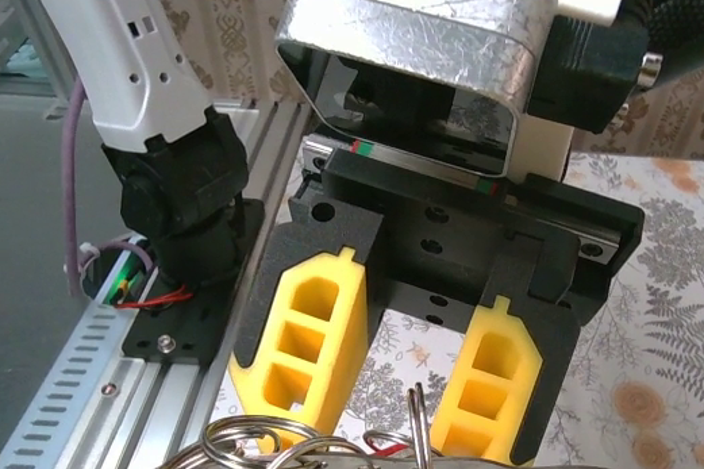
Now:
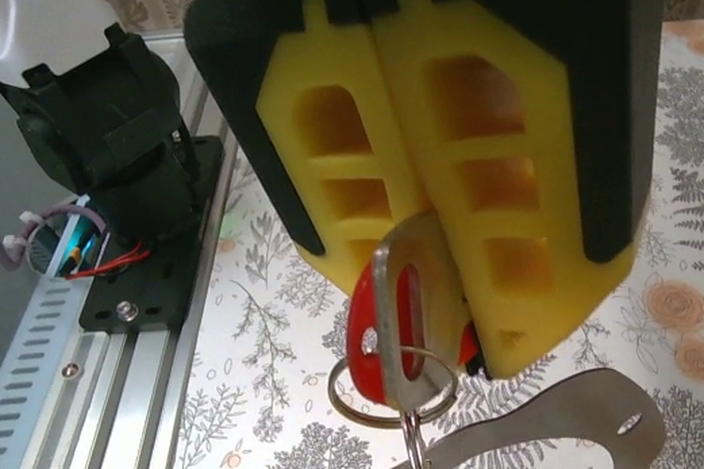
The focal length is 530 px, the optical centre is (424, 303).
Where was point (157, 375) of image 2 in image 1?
[184, 404]
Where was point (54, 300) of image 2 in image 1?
[100, 325]
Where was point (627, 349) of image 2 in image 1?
[593, 436]
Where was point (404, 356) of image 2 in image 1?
moved
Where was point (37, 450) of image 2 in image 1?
[70, 456]
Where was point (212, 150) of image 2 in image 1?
[257, 212]
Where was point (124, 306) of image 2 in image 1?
[165, 339]
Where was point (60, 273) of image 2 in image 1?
[109, 301]
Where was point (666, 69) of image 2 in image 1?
[652, 199]
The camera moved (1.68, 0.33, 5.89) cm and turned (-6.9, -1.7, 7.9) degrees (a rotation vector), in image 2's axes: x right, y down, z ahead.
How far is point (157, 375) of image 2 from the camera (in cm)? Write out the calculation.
Match in image 1: (184, 404)
Lens distortion: small
With the camera's turn undone = (184, 404) rotated by (6.9, 1.7, -7.9) degrees = (218, 368)
Parallax in x = 218 − 157 = 61 px
Pixels from centre = 218 − 424 = -206 px
Depth = (focal length × move right − pixels from centre × move ahead) / parallax = (530 × 1.68 − (-206) × 5.89) / 61 = (890.4 − (-1213.34)) / 61 = 2103.74 / 61 = 34.5 cm
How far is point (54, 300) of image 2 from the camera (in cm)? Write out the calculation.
Match in image 1: (100, 325)
Lens distortion: small
With the camera's turn undone = (100, 325) rotated by (6.9, 1.7, -7.9) degrees = (124, 304)
Parallax in x = 124 − 54 = 70 px
Pixels from centre = 124 − 424 = -300 px
Depth = (focal length × move right − pixels from centre × move ahead) / parallax = (530 × 1.68 − (-300) × 5.89) / 70 = (890.4 − (-1767)) / 70 = 2657.4 / 70 = 38.0 cm
